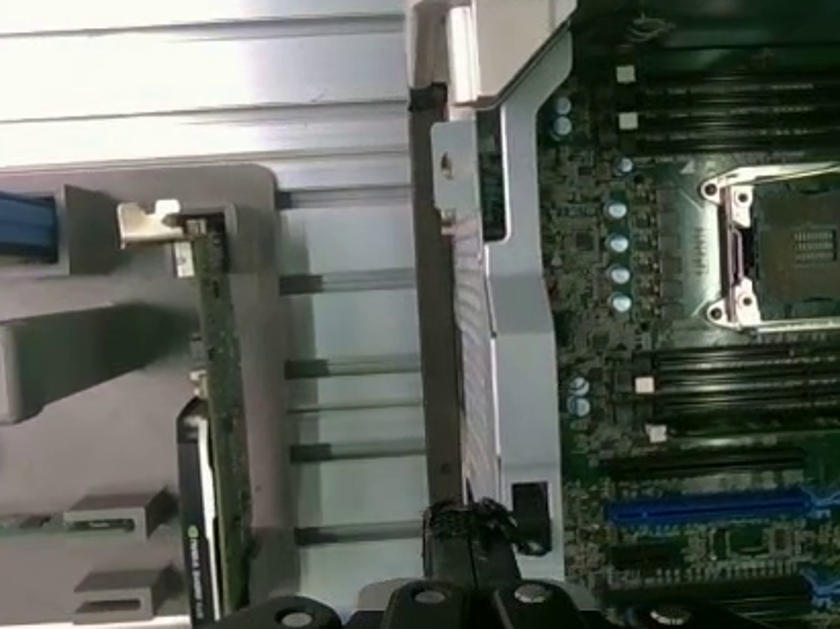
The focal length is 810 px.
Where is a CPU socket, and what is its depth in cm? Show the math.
Pixel: (812, 242)
Edge pixels: (804, 164), (807, 327)
Span in pixels = √((807 - 804)² + (327 - 164)²) = 163 px
Physical span ≈ 7.4 cm
Distance = focal length × physical span / span in pixels = 810 × 7.4 / 163 = 36.8 cm
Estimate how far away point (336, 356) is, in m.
0.379
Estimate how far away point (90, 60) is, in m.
0.370
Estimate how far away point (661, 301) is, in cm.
36.1
